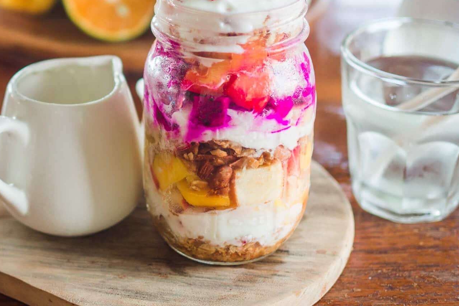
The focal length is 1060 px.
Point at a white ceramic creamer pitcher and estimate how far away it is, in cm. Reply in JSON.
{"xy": [63, 146], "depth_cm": 49.1}
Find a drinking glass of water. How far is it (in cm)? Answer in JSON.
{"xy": [404, 135], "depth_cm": 52.3}
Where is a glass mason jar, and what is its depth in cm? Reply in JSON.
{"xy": [229, 123], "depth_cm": 46.3}
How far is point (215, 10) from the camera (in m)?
0.455
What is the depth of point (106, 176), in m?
0.499
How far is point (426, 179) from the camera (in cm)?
53.0
